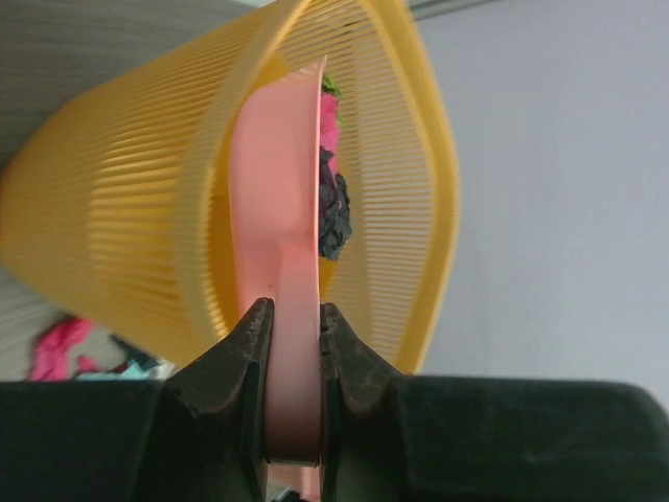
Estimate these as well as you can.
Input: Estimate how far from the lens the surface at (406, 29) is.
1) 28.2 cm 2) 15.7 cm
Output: 1) 28.2 cm
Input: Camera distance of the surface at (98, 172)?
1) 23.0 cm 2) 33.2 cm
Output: 1) 23.0 cm
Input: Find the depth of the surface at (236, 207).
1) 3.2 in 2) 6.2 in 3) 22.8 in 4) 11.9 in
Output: 2) 6.2 in
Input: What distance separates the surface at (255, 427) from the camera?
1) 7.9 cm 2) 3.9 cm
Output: 1) 7.9 cm
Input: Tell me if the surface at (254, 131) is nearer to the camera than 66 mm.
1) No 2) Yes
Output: 1) No
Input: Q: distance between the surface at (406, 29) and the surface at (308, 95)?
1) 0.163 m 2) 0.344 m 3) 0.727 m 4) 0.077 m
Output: 1) 0.163 m
